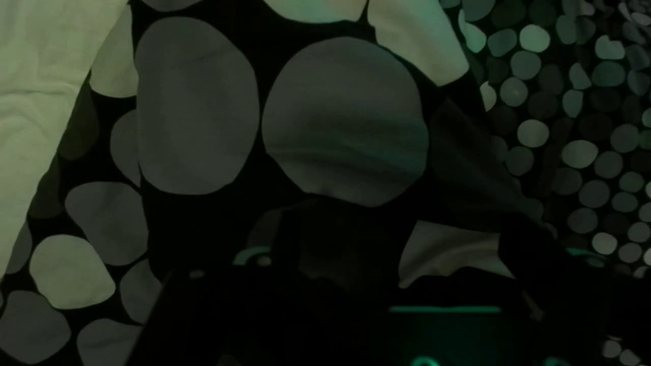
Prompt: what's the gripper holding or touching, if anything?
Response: it's too dark to tell for sure, but it doesn't seem to be holding anything.

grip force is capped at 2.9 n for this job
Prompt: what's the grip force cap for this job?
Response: 2.9 n

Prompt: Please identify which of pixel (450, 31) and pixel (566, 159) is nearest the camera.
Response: Pixel (450, 31)

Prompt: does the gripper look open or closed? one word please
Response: open

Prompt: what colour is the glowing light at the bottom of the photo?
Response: teal green

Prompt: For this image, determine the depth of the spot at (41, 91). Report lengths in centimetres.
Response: 40.4 cm

